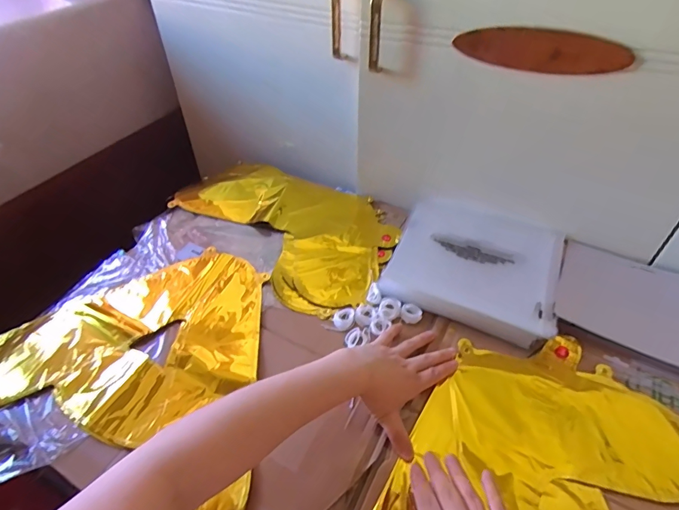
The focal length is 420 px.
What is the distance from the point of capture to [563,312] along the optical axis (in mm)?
575

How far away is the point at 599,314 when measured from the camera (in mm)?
578

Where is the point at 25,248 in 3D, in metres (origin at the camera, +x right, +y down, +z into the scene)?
(-0.680, -0.013, 0.879)

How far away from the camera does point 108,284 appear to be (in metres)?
0.618

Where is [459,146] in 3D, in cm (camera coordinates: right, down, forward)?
(18.4, -16.6, 65.9)

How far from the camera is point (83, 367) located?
51.0cm

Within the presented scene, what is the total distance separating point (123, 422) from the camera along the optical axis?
46.0 cm

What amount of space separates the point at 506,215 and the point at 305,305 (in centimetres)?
35.1

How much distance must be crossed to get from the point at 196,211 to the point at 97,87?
0.569m

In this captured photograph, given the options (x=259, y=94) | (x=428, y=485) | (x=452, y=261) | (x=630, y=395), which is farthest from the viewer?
(x=259, y=94)

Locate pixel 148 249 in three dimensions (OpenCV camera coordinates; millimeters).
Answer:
(-307, -8, 662)

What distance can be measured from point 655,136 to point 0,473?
0.895 meters

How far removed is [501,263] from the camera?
2.017 feet

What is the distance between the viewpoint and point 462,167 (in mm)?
671

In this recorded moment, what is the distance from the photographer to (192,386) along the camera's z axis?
1.618 ft

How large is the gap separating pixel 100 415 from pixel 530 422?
48.1 centimetres

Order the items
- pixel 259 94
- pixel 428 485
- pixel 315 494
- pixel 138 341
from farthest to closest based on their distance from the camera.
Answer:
pixel 259 94 > pixel 138 341 > pixel 315 494 > pixel 428 485

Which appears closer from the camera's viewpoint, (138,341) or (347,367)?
(347,367)

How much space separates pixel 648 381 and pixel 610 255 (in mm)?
201

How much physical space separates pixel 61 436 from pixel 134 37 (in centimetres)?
96.6

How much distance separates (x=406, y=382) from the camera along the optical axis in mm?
472

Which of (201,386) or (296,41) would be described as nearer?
(201,386)

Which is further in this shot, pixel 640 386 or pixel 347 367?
pixel 640 386
